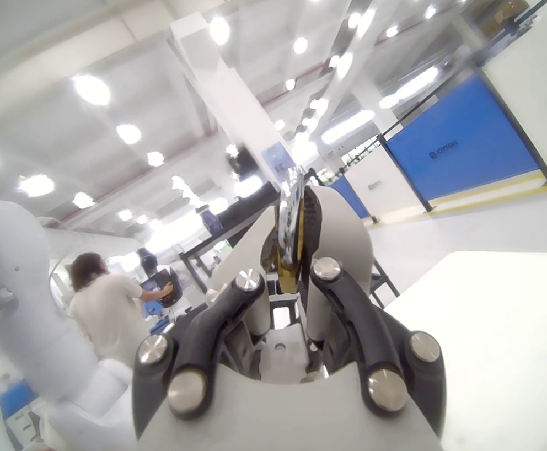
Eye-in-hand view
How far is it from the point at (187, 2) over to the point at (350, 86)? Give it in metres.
3.791 metres
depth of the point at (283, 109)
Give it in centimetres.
576.0 centimetres
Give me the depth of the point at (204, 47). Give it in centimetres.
321.5 centimetres
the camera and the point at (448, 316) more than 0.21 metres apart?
yep
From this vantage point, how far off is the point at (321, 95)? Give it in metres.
5.914 metres
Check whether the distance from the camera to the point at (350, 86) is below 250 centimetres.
nope
